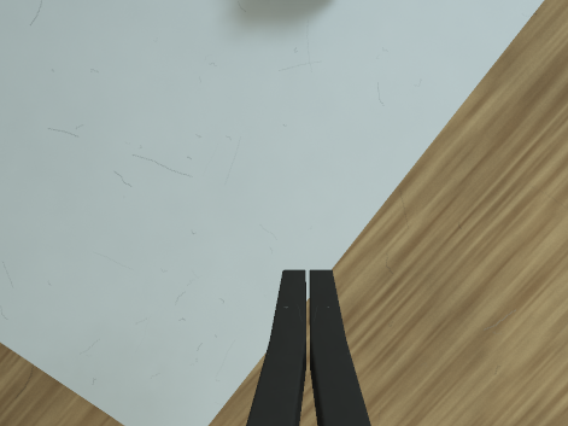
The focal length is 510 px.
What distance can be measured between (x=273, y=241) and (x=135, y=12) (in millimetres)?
129

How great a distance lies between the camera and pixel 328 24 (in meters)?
0.239

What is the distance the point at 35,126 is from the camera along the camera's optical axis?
252 millimetres

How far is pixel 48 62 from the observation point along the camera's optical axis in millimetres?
246

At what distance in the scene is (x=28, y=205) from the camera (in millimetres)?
259

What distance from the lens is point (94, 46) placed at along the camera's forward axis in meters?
0.244

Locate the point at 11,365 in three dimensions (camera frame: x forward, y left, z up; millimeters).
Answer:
(276, 140, -78)

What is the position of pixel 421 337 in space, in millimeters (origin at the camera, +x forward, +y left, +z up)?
(268, -73, -65)

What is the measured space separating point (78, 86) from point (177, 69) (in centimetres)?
4.8

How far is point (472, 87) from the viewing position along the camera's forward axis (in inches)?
9.54

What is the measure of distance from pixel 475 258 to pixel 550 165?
0.198ft

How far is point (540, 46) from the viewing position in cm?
24.0

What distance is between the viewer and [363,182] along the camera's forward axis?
252mm

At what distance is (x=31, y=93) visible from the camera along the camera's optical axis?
0.249 meters

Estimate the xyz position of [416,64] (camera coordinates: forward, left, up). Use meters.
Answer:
(0.241, -0.065, 0.072)
